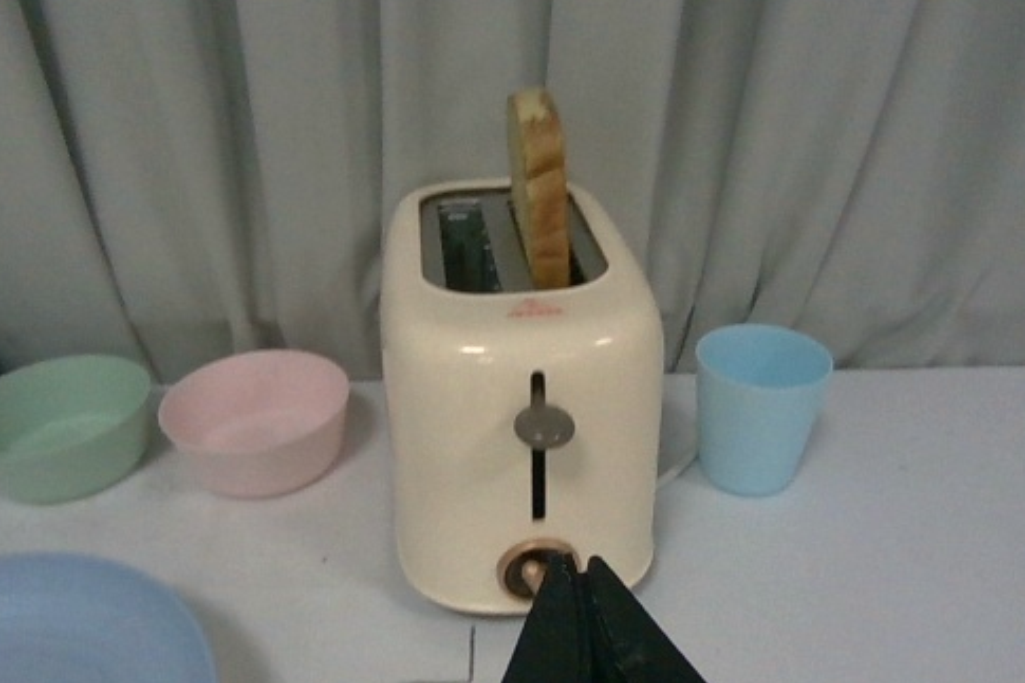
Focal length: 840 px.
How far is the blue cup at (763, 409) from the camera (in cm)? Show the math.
True size ≈ 10.3 cm
Edge pixels: (763, 326), (763, 493)
Apparent size = 493 - 326 = 167 px
Distance from the camera = focal length · true size / apparent size = 840 · 10.3 / 167 = 51.8 cm
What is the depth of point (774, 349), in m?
0.517
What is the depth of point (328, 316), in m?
0.584
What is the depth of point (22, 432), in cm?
56.5
